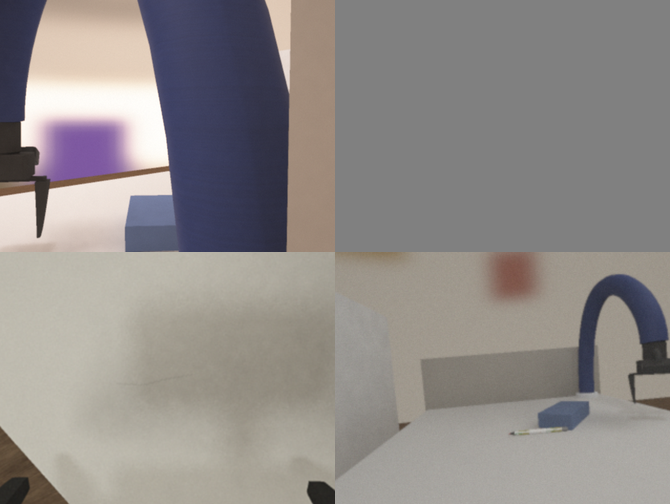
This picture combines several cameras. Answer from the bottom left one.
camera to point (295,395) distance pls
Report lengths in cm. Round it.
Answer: About 13 centimetres
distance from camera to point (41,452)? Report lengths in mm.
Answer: About 143 millimetres
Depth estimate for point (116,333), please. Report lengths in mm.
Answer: About 125 millimetres
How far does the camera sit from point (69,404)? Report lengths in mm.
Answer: About 135 millimetres
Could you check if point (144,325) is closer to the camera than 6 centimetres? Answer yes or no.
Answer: No
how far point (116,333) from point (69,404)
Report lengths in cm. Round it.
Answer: About 4 centimetres
